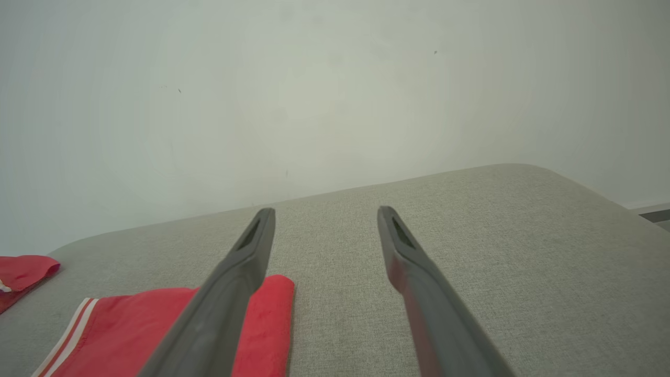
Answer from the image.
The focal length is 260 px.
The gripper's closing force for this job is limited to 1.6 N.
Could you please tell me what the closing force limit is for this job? 1.6 N
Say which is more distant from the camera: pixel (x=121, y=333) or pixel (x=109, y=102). pixel (x=109, y=102)
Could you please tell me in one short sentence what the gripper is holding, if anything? The gripper is open and is not holding anything.
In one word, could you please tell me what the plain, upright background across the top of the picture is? Wall
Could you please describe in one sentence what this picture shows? An open two-fingered gripper is above a grey surface with red fabric items with white stripes at the left, in front of a plain white wall.
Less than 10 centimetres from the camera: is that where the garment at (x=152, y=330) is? no
